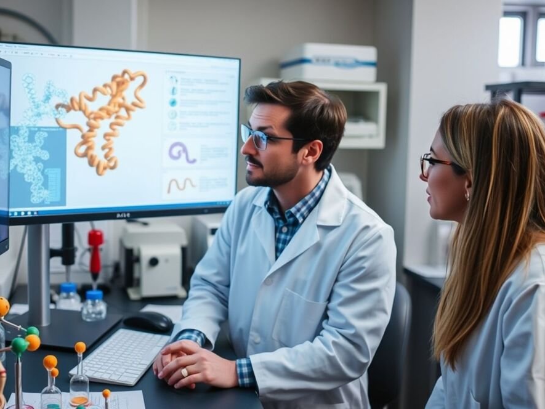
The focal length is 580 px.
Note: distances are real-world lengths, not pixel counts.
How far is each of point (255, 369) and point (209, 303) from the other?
1.11 feet

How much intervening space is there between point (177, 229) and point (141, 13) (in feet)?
3.22

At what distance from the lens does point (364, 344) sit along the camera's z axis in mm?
1286

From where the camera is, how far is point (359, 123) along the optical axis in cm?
238

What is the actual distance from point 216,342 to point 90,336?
0.32m

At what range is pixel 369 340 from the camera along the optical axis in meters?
1.29

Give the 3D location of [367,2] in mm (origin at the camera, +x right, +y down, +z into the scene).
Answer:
(440, -935, 2691)

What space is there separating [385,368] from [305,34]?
167 centimetres

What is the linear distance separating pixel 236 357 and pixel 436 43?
1588 mm

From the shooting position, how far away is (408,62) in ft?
7.81

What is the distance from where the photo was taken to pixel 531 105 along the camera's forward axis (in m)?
2.75

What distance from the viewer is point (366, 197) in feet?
9.18

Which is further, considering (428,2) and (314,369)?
(428,2)

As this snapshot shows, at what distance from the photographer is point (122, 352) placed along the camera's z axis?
1.29 m

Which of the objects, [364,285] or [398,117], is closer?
[364,285]

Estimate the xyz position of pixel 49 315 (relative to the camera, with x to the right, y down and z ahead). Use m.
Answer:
(-0.56, 0.28, 1.46)

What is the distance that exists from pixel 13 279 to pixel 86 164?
0.72m

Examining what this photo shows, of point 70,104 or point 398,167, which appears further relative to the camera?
point 398,167

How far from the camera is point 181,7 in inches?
97.7

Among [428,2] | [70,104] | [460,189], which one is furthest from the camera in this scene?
[428,2]

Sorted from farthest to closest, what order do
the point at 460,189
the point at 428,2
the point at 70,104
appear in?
1. the point at 428,2
2. the point at 70,104
3. the point at 460,189

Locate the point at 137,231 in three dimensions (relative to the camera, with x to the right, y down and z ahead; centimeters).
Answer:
(-47, 9, 202)

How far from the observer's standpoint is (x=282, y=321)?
139cm
